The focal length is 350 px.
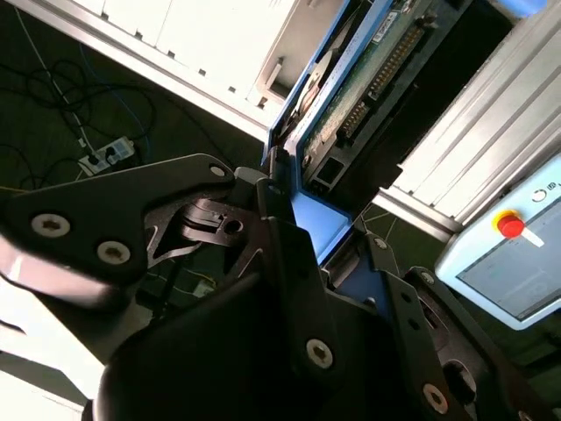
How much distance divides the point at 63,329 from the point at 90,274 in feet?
0.04

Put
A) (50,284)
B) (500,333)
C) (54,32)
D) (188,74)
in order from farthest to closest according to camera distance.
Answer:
(500,333) → (54,32) → (188,74) → (50,284)

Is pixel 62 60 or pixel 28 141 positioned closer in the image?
pixel 62 60

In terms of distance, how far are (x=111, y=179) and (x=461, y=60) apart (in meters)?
0.10

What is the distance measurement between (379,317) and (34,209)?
84mm

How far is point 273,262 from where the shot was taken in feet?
0.27

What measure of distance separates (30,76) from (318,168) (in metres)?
1.49

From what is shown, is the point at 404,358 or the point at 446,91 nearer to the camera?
the point at 404,358

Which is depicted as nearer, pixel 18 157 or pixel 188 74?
pixel 188 74

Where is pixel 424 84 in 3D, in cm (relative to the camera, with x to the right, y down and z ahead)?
(4.6, -3.9, 10.9)

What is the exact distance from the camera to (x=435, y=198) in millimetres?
490

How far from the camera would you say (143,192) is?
86mm

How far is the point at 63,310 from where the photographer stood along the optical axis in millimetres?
64

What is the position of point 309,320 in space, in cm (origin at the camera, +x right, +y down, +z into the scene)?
(0.6, 2.3, 7.2)

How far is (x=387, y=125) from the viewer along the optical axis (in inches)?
4.62

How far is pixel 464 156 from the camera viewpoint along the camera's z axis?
1.503ft

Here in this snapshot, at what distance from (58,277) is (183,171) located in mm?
47

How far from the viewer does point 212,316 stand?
0.07m

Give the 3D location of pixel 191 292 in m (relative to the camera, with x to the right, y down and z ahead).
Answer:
(-0.433, 0.413, 1.709)

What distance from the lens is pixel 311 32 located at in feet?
1.25

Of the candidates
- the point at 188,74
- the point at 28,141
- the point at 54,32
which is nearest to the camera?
the point at 188,74

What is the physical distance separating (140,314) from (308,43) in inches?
15.05

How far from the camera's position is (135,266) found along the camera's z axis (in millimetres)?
68
